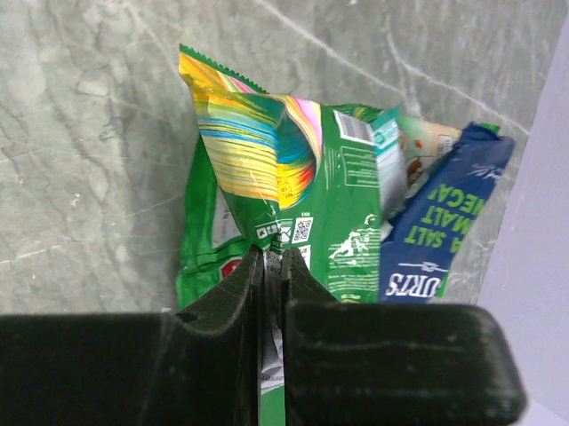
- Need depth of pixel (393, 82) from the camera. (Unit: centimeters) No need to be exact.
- 27 centimeters.
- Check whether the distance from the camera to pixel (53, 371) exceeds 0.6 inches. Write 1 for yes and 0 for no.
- 1
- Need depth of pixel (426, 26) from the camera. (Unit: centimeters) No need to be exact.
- 27 centimeters.
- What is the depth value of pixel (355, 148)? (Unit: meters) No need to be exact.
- 0.18 meters.
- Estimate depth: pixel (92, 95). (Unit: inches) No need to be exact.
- 6 inches.
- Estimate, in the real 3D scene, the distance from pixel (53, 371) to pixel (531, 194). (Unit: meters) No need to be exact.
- 0.58 meters.
